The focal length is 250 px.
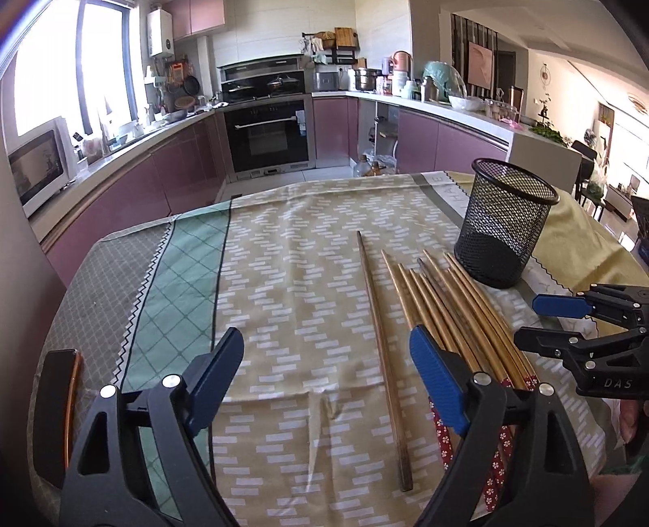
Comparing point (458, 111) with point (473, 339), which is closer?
point (473, 339)

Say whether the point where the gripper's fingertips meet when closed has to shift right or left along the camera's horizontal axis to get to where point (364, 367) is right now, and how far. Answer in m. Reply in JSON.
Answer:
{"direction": "right", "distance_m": 0.025}

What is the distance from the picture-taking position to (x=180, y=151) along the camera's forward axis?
1125mm

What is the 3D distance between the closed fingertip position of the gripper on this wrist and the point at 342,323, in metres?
0.05

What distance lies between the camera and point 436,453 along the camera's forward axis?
99 millimetres

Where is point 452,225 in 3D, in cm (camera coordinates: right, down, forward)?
(15.0, -4.4, 26.8)

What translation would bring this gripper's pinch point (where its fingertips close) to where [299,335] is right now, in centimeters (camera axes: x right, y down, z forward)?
(-1.8, 1.6, 3.9)

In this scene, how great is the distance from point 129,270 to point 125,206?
2.001 ft

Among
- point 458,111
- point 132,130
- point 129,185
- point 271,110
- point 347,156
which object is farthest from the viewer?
point 347,156

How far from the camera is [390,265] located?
0.22m

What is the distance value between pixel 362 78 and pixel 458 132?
1.38m

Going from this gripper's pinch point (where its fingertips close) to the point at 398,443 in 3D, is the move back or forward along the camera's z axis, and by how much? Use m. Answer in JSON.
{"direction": "back", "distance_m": 0.023}

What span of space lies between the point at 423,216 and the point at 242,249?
211 millimetres

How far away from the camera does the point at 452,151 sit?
0.84 m

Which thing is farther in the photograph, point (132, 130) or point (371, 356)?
point (132, 130)

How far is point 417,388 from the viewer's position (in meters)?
0.13

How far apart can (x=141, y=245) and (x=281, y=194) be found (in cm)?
20.4

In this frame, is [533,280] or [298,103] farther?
[298,103]

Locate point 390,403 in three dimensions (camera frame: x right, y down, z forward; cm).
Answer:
(3.8, 8.4, 12.7)

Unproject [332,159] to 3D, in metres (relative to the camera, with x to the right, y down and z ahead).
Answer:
(0.065, -1.030, 2.349)

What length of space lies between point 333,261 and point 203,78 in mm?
2853

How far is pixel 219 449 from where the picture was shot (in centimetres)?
10.4

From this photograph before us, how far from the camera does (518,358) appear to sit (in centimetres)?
13.2

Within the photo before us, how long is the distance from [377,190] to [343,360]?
0.25 meters

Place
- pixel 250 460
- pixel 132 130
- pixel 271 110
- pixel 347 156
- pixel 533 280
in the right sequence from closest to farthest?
1. pixel 250 460
2. pixel 533 280
3. pixel 132 130
4. pixel 271 110
5. pixel 347 156

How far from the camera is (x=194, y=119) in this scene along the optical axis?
1311 mm

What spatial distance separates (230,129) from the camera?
75.80 inches
